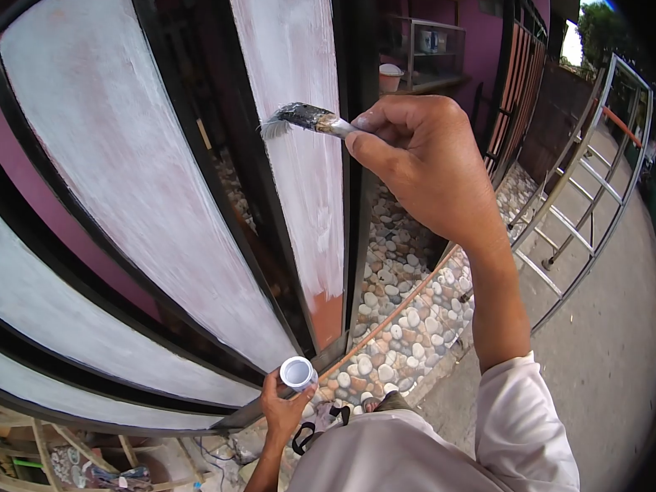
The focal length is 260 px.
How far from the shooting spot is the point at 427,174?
0.128m

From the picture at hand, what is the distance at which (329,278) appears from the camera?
1.675ft

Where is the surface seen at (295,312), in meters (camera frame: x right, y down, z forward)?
(-0.065, 0.136, 0.512)

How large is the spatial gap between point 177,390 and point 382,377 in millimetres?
1135

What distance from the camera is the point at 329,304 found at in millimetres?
604

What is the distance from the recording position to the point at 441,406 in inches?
46.05

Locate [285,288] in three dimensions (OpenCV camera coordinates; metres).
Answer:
(-0.069, 0.071, 0.419)

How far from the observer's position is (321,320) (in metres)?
0.650

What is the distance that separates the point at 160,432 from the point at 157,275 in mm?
603

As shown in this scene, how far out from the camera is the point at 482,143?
81.5 cm

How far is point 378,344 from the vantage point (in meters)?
1.342

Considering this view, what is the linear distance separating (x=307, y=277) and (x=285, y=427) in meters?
0.270

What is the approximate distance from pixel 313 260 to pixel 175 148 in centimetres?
29.1

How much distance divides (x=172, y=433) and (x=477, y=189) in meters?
0.863

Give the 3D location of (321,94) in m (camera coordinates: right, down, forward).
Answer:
(-0.003, -0.156, 0.233)

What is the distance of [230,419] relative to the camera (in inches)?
29.59

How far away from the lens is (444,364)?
1.304 metres
